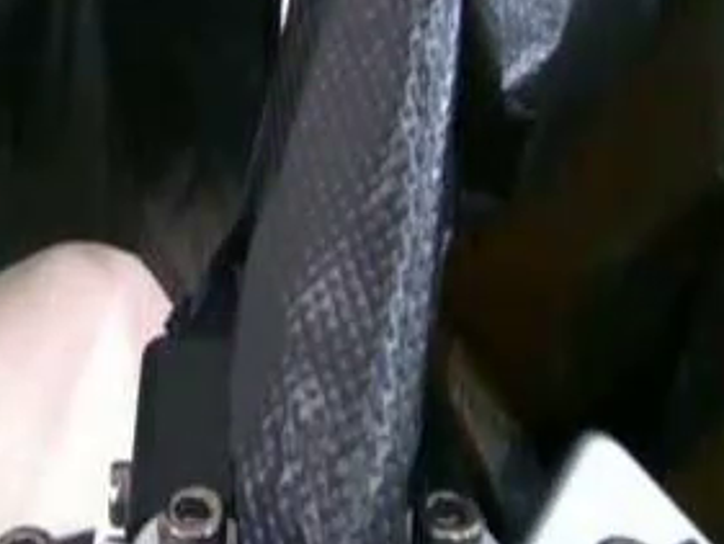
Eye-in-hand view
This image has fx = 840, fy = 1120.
Compute the depth of the spot at (99,287) in camera coordinates. Measure in cm. Number only.

46.7

The spot at (55,153) — depth? Measure in cm. Number only.

40.5

What depth does the camera see the spot at (1,488) at? Measure in cm. Number only.

47.3

What's the depth of the spot at (297,498) in this frame? Measure in cm. Number only.

9.1

